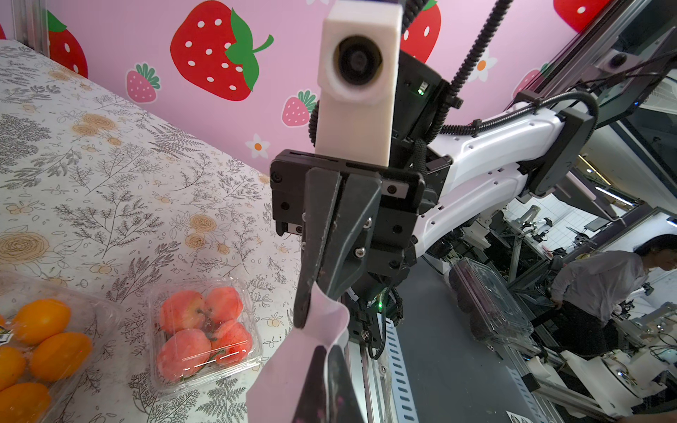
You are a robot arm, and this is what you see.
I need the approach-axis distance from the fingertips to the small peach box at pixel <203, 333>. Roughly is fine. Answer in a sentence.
That'd be 96 mm.

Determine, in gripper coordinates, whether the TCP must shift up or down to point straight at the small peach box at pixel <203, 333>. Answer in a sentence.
Shift down.

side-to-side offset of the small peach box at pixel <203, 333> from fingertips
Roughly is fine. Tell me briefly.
123 mm left, approximately.

